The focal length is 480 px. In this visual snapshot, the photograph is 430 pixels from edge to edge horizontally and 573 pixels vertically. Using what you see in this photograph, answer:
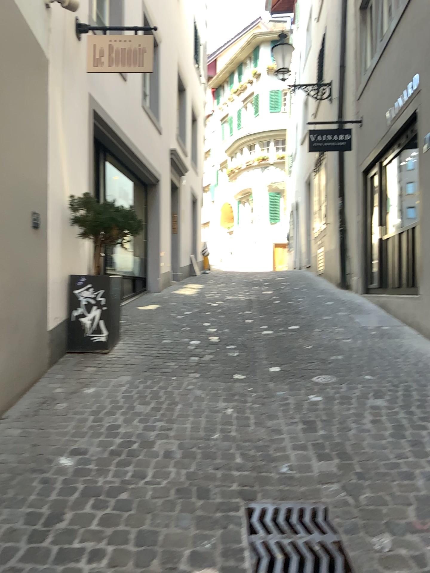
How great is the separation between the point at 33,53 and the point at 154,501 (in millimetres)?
3321

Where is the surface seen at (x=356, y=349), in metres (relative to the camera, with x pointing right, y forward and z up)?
(1.38, 4.69, -0.63)

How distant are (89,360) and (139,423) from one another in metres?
1.59

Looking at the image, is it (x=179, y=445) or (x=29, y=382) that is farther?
(x=29, y=382)

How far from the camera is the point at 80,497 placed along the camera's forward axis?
2178 mm

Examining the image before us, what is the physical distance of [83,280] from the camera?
4.67m

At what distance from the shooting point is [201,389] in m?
3.64

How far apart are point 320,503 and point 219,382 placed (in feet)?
5.66

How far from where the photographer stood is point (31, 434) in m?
2.82

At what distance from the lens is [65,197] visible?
4652 millimetres

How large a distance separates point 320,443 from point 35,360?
229 centimetres

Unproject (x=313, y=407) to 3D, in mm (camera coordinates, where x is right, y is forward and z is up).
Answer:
(670, 3277, -841)

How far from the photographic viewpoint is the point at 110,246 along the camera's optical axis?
4949mm

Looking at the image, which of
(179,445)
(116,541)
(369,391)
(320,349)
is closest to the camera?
(116,541)

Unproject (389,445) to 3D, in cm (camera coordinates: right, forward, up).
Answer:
(97, 267, -90)

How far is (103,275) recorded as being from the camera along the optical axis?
4723 mm

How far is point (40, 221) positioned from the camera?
3.90m

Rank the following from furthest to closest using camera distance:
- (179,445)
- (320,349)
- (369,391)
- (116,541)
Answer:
(320,349)
(369,391)
(179,445)
(116,541)

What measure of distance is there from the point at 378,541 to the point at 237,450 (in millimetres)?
938

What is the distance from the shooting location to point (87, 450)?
2.63 metres

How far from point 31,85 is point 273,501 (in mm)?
3361

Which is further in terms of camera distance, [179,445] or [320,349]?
[320,349]
